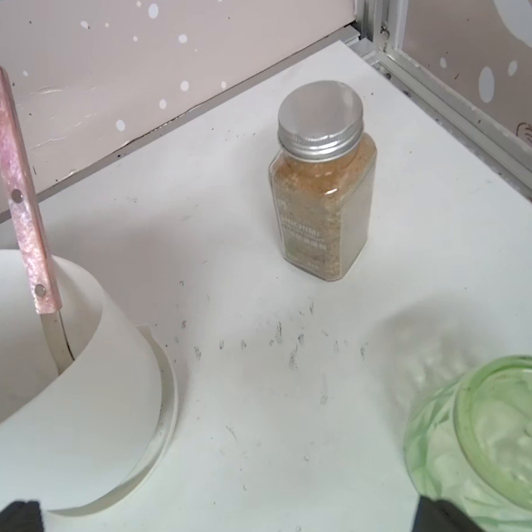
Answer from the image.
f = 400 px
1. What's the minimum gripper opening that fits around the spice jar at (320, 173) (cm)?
6.0
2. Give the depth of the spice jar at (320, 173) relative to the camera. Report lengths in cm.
21.2
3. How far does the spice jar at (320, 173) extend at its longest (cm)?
11.4
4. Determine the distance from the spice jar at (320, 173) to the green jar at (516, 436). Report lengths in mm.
141
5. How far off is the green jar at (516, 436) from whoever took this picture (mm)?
157
